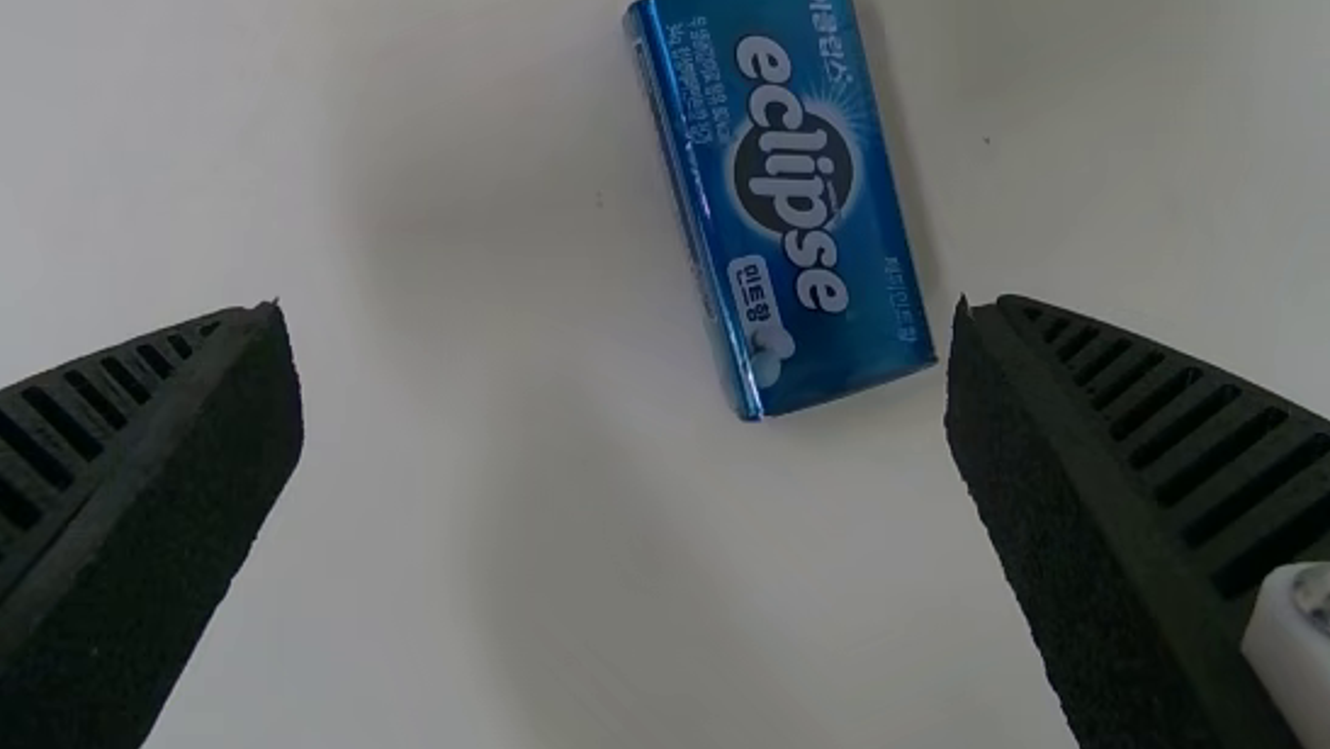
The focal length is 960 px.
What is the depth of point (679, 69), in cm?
16.4
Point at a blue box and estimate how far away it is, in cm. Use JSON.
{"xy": [752, 66], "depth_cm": 16.6}
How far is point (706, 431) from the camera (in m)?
0.189
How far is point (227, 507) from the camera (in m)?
0.096
